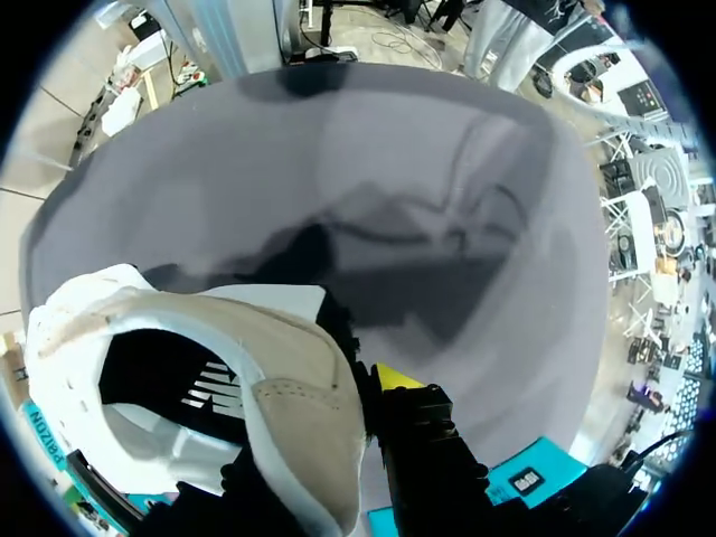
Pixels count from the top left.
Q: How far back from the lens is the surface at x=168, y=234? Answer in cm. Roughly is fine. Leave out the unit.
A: 19
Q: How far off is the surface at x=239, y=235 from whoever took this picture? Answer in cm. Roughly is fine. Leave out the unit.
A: 20
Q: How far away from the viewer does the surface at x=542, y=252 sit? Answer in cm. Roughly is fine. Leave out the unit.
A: 25
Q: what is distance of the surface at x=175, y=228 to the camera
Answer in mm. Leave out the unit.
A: 192
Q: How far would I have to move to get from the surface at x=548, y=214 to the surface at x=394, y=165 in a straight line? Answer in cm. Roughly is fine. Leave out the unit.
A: 25
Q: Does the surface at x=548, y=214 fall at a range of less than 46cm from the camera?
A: yep
